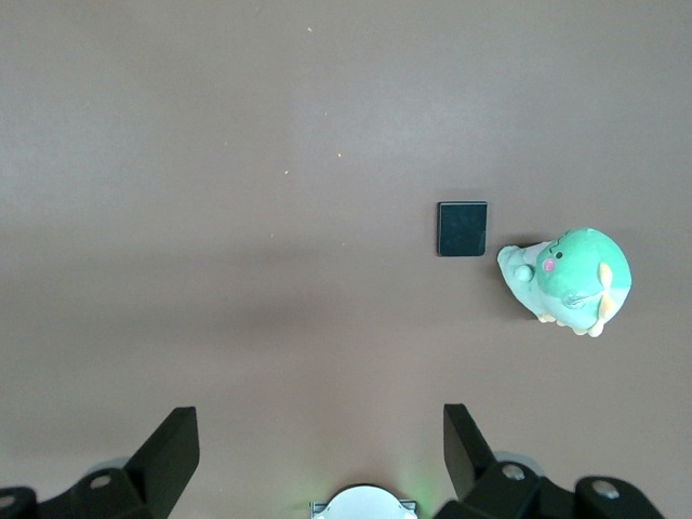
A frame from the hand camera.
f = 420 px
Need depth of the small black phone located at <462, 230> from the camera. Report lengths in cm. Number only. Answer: 63.8
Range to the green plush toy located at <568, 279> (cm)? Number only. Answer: 49.0
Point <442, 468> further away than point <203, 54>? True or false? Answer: true
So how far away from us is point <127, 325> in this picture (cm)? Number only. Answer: 66.8
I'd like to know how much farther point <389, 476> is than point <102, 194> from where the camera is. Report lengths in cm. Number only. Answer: 9.6
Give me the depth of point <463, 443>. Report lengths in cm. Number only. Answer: 12.2
